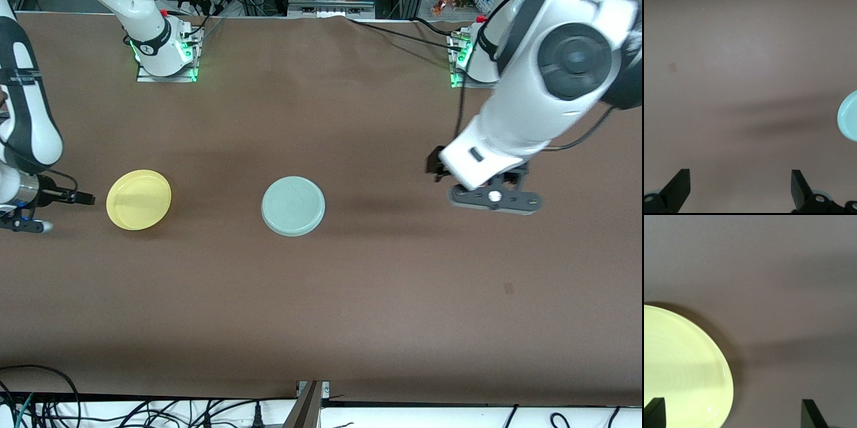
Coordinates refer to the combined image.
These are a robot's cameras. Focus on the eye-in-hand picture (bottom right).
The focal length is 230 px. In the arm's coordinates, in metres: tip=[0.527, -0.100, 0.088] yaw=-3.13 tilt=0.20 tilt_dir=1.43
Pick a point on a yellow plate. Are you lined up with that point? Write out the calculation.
Yellow plate: pixel (645, 373)
Going straight down, the gripper lands at: (742, 349)
Offset right in the picture ≈ -0.111 m
Offset up in the picture ≈ -0.030 m
Picture right, in the arm's axes = (cos(yaw), sin(yaw)) = (cos(-3.13), sin(-3.13)) = (-1.000, -0.012)
Picture up, in the arm's axes = (-sin(yaw), cos(yaw)) = (0.012, -1.000)
Move = offset right · picture right + offset up · picture up = -0.111 · (-1.000, -0.012) + (-0.030) · (0.012, -1.000) = (0.111, 0.031) m
New position = tip + move = (0.527, -0.100) + (0.111, 0.031) = (0.638, -0.069) m
Length of the move = √(0.111² + 0.031²) = 0.115 m
Lined up (within 0.02 m)? 0.115 ≥ 0.02, so no
